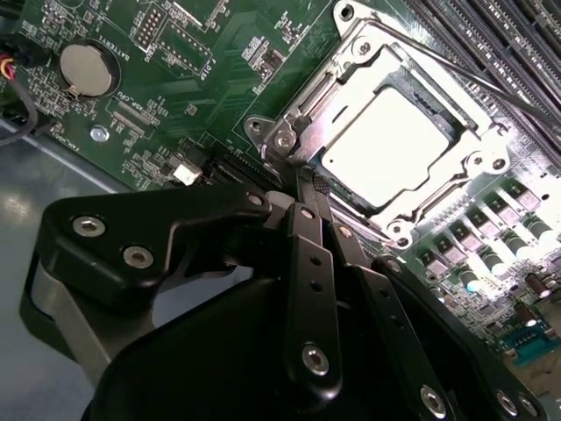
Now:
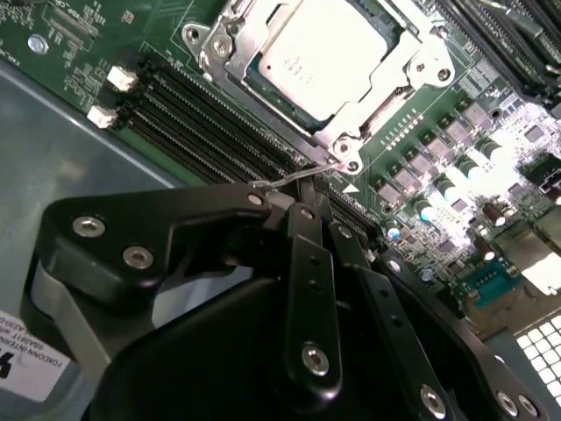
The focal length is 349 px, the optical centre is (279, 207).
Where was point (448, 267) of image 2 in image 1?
[487, 328]
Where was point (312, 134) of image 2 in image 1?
[368, 217]
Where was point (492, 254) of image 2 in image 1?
[534, 321]
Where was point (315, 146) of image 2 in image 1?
[368, 226]
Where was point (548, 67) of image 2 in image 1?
out of view
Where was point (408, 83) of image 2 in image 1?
[463, 172]
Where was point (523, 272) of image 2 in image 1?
out of view
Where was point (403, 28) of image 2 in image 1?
[464, 126]
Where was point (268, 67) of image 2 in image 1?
[331, 160]
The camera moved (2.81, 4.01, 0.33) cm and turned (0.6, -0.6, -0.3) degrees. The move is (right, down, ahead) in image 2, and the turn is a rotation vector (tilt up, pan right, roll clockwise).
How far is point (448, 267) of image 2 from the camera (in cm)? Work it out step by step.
Same point in image 1: (487, 328)
Lens distortion: small
With the camera's turn undone = (487, 328) rotated by (-0.6, 0.6, 0.3) degrees = (492, 334)
Disparity in y = 334 − 267 = 67 px
Pixels from centre = 334 − 207 = 127 px
Depth = (focal length × move down − pixels from centre × move ahead) ÷ disparity = (349 × 4.01 − 127 × 0.33) ÷ 67 = (1399.49 − 41.91) ÷ 67 = 1357.58 ÷ 67 = 20.3 cm
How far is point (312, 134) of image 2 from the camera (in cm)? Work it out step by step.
Same point in image 1: (368, 217)
Lens distortion: small
With the camera's turn undone = (368, 217) rotated by (-0.6, 0.6, 0.3) degrees = (372, 221)
Disparity in y = 221 − 134 = 87 px
Pixels from centre = 221 − 207 = 14 px
Depth = (focal length × move down − pixels from centre × move ahead) ÷ disparity = (349 × 4.01 − 14 × 0.33) ÷ 87 = (1399.49 − 4.62) ÷ 87 = 1394.87 ÷ 87 = 16.0 cm
